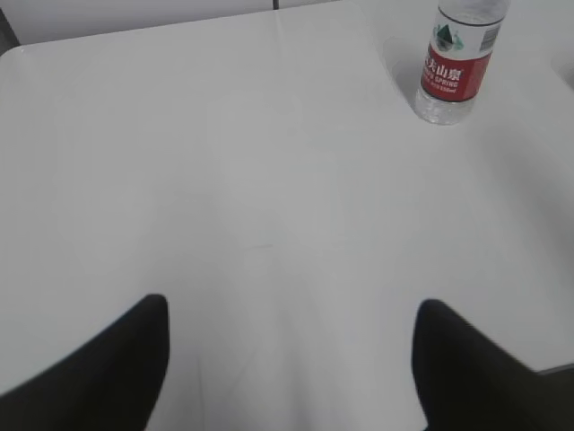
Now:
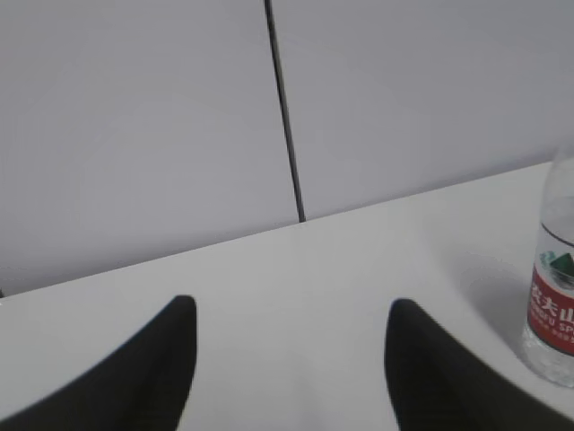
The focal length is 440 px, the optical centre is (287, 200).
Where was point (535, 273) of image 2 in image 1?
[429, 43]
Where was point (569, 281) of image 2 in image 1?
[444, 45]
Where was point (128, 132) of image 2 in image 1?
out of view
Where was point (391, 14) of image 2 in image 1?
out of view
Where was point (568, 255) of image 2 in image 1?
[447, 26]
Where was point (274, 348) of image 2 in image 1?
[249, 95]
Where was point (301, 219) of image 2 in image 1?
[275, 6]
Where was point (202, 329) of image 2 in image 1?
[195, 81]
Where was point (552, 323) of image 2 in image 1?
[431, 77]
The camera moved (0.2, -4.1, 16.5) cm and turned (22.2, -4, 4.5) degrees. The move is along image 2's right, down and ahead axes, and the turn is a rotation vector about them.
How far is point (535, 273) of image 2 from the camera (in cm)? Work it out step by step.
In image 1: (429, 43)
Lens distortion: small
Without the rotation = (429, 43) rotated by (-22.2, 4, -4.5) degrees = (448, 207)
Parallax in x = 448 - 535 = -87 px
Pixels from centre = 448 - 287 = 161 px
Depth = (focal length * move right - pixels from centre * move ahead) / parallax = (440 * 0.2 - 161 * 16.5) / (-87) = (88 - 2656.5) / (-87) = -2568.5 / (-87) = 29.5 cm
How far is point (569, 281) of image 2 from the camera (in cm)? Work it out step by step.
In image 1: (444, 45)
Lens distortion: small
Without the rotation = (444, 45) rotated by (-22.2, 4, -4.5) degrees = (463, 207)
Parallax in x = 463 - 569 = -106 px
Pixels from centre = 463 - 287 = 176 px
Depth = (focal length * move right - pixels from centre * move ahead) / parallax = (440 * 0.2 - 176 * 16.5) / (-106) = (88 - 2904) / (-106) = -2816 / (-106) = 26.6 cm
